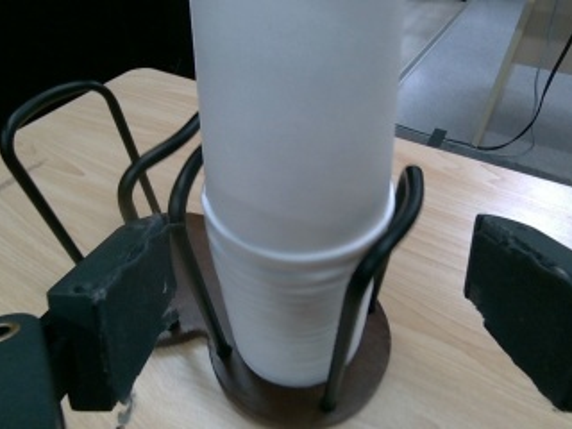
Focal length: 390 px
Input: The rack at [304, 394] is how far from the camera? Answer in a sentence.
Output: The rack at [304, 394] has a depth from the camera of 8.0 inches.
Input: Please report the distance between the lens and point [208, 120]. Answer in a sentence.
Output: Seen from the camera, point [208, 120] lies at a depth of 4.6 inches.
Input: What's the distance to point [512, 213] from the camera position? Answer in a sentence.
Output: The distance from the camera to point [512, 213] is 12.1 inches.
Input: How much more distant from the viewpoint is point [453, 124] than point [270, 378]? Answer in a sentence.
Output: The depth gap between point [270, 378] and the farther point [453, 124] is 54.9 inches.
